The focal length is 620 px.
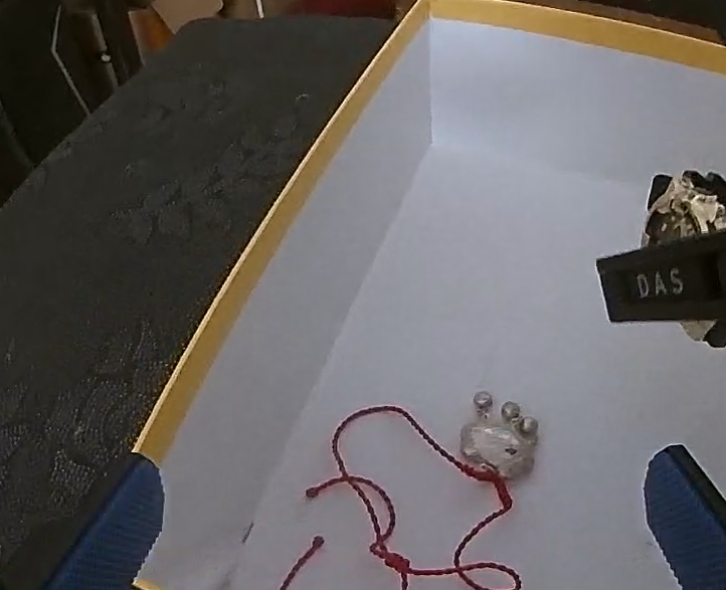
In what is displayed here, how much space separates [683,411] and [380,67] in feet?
0.69

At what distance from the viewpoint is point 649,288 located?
0.470ft

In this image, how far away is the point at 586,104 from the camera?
1.031ft

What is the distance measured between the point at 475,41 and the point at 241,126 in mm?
183

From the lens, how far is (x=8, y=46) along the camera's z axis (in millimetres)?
786

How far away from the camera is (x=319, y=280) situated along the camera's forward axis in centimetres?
25.9

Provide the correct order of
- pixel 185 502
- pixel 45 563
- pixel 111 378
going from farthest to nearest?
pixel 111 378 → pixel 185 502 → pixel 45 563

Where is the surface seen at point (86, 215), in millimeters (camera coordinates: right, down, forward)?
(-182, -51, 374)

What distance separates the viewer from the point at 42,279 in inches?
13.51

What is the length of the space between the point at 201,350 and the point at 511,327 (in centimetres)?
16.6

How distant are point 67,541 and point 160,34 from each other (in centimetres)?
110.4

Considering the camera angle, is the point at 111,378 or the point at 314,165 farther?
the point at 111,378

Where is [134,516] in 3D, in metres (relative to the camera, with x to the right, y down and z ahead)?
(-0.039, 0.038, 0.095)

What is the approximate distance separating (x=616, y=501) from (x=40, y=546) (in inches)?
8.90

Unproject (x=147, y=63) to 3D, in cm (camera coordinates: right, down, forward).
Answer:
(-19.0, -20.0, 48.8)

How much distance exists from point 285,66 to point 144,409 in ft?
0.99

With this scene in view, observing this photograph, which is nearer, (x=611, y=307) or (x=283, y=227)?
(x=611, y=307)

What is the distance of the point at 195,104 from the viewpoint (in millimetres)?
440

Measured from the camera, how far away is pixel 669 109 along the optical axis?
295 mm

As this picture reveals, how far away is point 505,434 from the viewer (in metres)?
0.25

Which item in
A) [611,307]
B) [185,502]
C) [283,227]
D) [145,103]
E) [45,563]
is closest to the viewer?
[45,563]

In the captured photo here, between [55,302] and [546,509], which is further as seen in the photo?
[55,302]

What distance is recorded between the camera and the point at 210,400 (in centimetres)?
18.8
